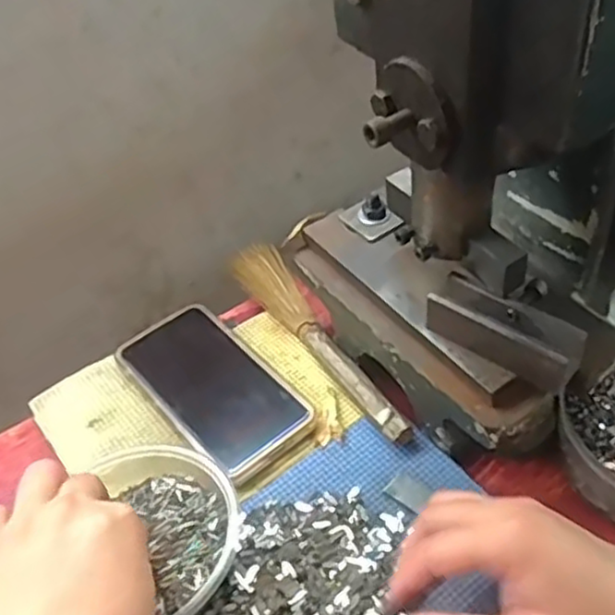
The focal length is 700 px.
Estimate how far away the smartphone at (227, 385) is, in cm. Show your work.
Edge pixels: (149, 327), (284, 454)
Real size across the view ≈ 12.9 cm
Apparent size = √((284 - 149)² + (454 - 327)²) = 185 px
Distance from the camera = focal length × real size / apparent size = 700 × 12.9 / 185 = 48.8 cm
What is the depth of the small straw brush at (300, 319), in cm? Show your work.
Edge pixels: (247, 247), (399, 444)
Real size across the view ≈ 18.3 cm
Apparent size = √((399 - 247)² + (444 - 247)²) = 249 px
Distance from the camera = focal length × real size / apparent size = 700 × 18.3 / 249 = 51.4 cm
